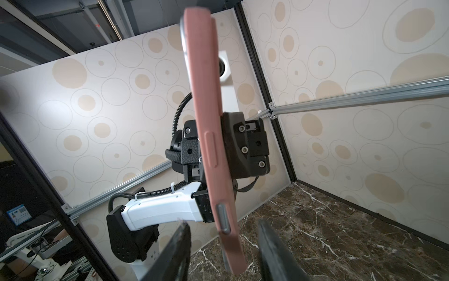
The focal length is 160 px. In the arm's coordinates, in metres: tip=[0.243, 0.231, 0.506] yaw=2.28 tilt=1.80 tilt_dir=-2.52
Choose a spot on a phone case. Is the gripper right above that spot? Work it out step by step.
Phone case: pixel (208, 122)
Where the gripper would land: (224, 229)
Gap right in the picture ~ 0.015 m (measured parallel to the ground, though from here the point appears left of the landing spot)
Gap up in the picture ~ -0.010 m (measured parallel to the ground, though from here the point appears above the landing spot)
Picture right, in the arm's axes = (cos(yaw), sin(yaw)) = (cos(2.28), sin(2.28)) = (-0.651, 0.759)
Picture up, in the arm's axes = (-sin(yaw), cos(yaw)) = (-0.759, -0.651)
Move = gap right * picture right + gap up * picture up = 0.015 * (-0.651, 0.759) + (-0.010) * (-0.759, -0.651) = (-0.002, 0.018) m
Target = tip + move = (0.243, 0.231) + (-0.002, 0.018) = (0.241, 0.249) m
Distance to move = sqrt((-0.002)**2 + 0.018**2) = 0.018 m
Lined up (within 0.02 m)? 0.018 < 0.02, so yes
